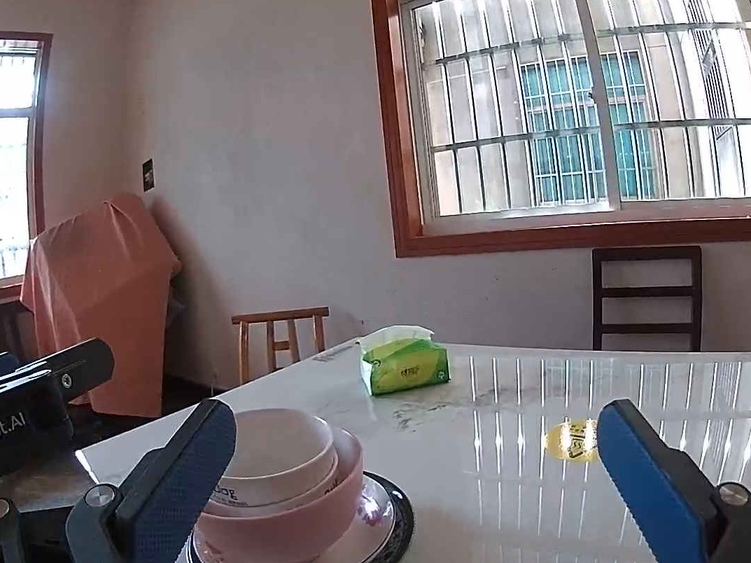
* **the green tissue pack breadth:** 0.14 m
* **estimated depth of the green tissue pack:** 0.68 m
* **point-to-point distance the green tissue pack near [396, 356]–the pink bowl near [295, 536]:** 0.45 m
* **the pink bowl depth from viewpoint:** 0.23 m
